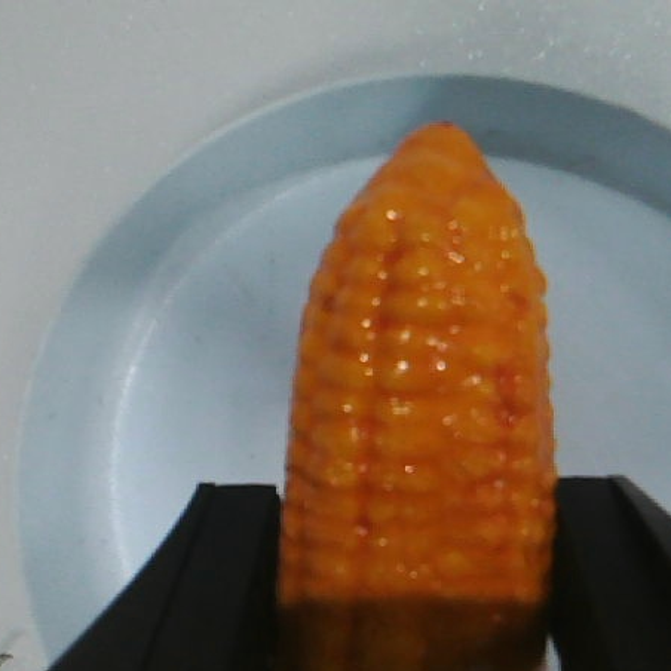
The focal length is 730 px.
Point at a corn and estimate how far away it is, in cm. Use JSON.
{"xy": [420, 505], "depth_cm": 9.1}
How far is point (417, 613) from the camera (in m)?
0.09
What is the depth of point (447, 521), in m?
0.09
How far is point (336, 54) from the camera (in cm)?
16.0
